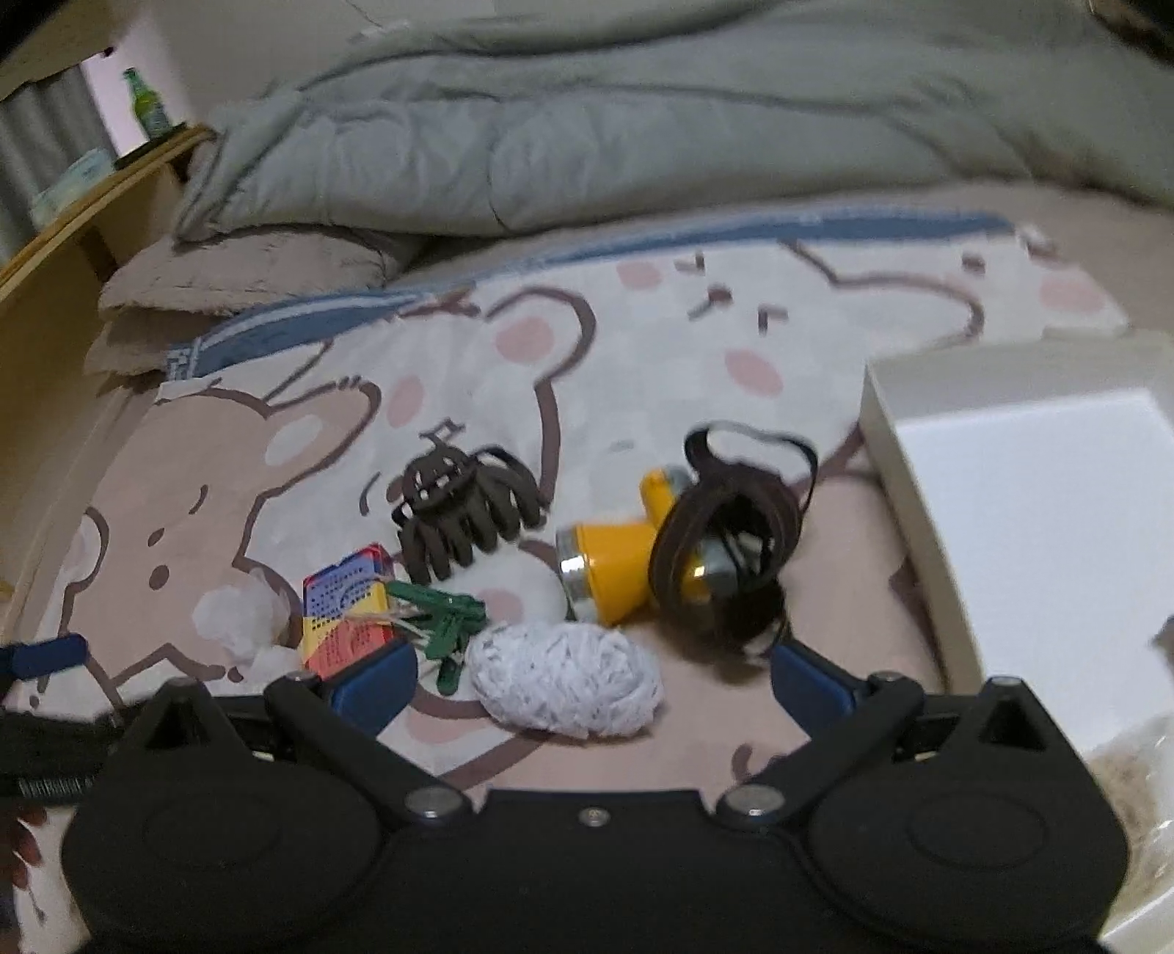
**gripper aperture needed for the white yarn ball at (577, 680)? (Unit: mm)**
Looks like 45mm.

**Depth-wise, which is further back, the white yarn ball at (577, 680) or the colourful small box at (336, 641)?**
the colourful small box

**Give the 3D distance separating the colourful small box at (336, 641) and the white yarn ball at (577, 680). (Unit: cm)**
They're about 14.5cm apart.

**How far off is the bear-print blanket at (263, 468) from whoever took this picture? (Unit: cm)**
The depth is 39.3cm.

